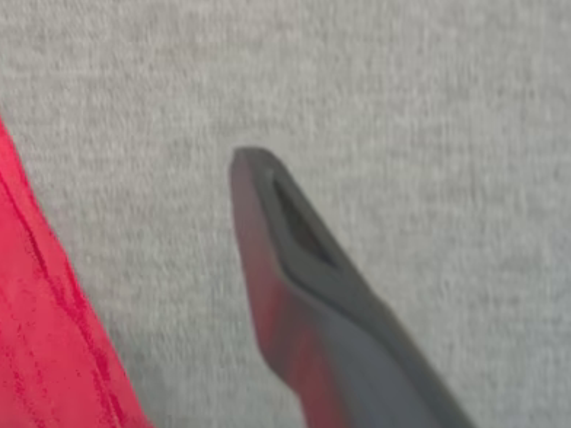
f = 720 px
If you measured from the camera, would pixel [383, 144] or pixel [289, 280] be closer?
Pixel [289, 280]

how far away is pixel [219, 198] from the camera in this shot
17.4 centimeters

How far is pixel [41, 256] from me, looking through this camera?
16.7 centimeters

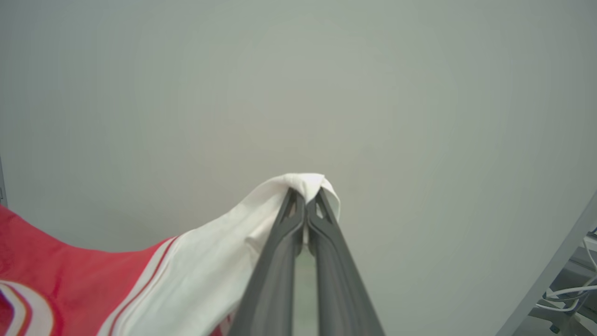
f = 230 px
If you measured from the camera, would pixel [381, 257] or pixel [482, 180] be closer?
Pixel [482, 180]

how far away is pixel [547, 198] from the camera in this shot
31.7 centimeters

How far is pixel [334, 54] from me, looking through this camera?
33.2 centimeters

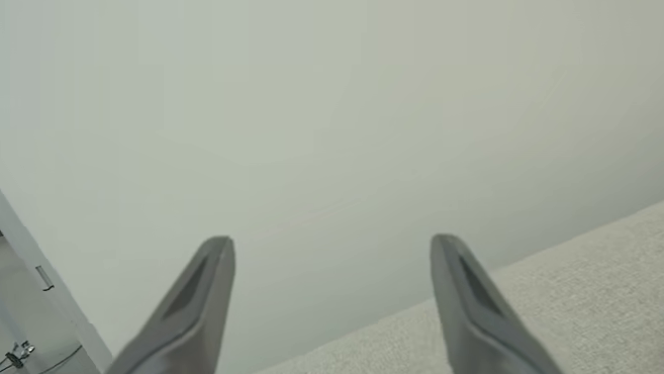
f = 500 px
If you measured from the camera, would pixel [294, 52] or pixel [528, 189] be closer?
Pixel [294, 52]

how far away is pixel [402, 36] from the camera in this shot
56.1 centimeters

How far is pixel [158, 220] from me, looking through this camera?
58.5 centimeters

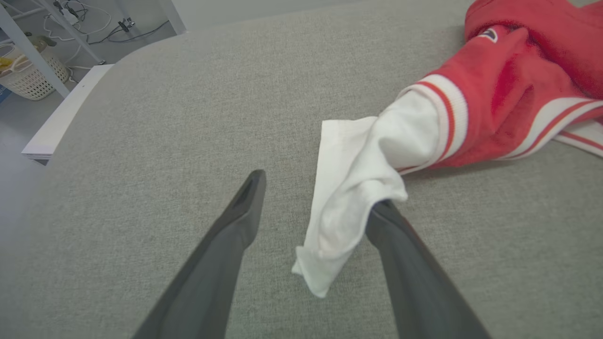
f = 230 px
If you measured from the camera, would pixel [366, 32] or pixel [405, 286] be closer?
Pixel [405, 286]

how far away is pixel [429, 173] from the camera in this shot
15.7 centimeters

How far is pixel [175, 226] from me, looking through this camera?
16.3 centimeters

